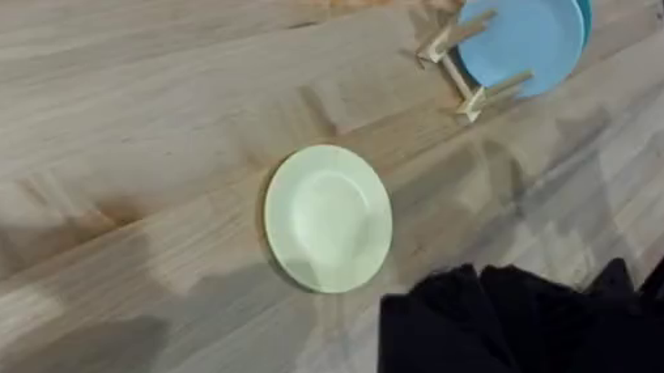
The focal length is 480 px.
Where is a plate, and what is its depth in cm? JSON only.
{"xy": [327, 200], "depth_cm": 37.3}
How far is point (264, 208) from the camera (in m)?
0.34
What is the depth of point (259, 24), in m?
0.36
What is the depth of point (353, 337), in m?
0.38
